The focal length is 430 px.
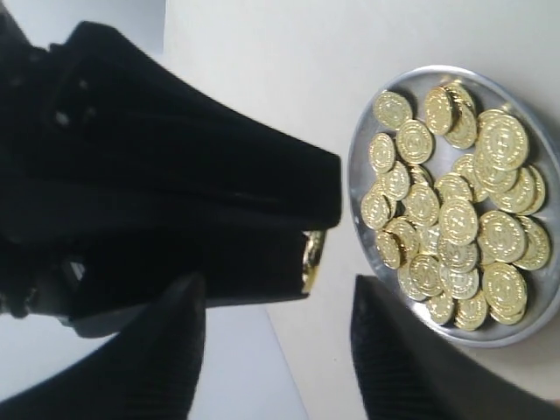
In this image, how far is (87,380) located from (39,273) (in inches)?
2.71

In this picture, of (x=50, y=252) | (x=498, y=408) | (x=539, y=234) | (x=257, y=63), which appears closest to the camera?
(x=498, y=408)

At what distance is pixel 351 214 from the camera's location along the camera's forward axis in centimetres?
44.0

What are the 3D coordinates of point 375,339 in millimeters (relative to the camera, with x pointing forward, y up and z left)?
(95, -33, -21)

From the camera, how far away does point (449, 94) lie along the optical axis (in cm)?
29.9

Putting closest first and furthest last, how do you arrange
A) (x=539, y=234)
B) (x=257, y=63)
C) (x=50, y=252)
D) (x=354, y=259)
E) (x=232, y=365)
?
(x=50, y=252) → (x=539, y=234) → (x=354, y=259) → (x=257, y=63) → (x=232, y=365)

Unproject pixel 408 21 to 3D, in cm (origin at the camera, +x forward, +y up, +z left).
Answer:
(33.1, 12.9, -9.9)

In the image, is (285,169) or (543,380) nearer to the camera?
(285,169)

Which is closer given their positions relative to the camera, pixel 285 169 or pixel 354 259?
pixel 285 169

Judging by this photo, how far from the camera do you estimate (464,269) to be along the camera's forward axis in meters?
0.310

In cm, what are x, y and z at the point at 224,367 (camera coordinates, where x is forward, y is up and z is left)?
(63.1, -25.7, 7.8)

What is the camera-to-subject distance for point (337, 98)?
1.405 feet

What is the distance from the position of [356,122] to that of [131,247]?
1.039ft

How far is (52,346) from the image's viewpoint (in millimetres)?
577

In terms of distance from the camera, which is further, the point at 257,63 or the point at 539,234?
the point at 257,63

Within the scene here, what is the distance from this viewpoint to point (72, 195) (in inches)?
3.80

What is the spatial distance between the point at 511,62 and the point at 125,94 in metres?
0.245

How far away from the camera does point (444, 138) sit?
0.315 meters

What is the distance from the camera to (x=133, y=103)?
10.4 centimetres

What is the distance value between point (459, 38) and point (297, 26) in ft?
0.722

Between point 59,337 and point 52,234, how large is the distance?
22.56 inches

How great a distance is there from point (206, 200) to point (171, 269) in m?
0.032

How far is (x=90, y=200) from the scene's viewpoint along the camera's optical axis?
0.321 feet
